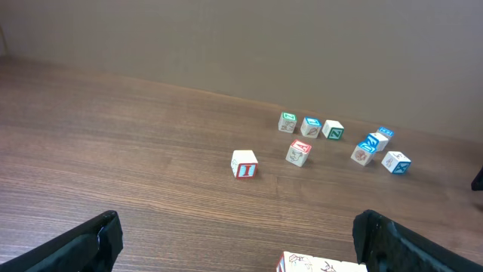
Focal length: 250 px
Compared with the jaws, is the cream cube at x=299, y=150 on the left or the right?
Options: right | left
right
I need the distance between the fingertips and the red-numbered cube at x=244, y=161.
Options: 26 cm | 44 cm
26 cm
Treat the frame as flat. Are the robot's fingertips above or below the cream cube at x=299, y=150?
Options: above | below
below
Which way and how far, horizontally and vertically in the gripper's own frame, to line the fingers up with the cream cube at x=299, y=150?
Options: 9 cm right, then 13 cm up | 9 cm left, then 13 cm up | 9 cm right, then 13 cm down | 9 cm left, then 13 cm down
9 cm right, then 13 cm down
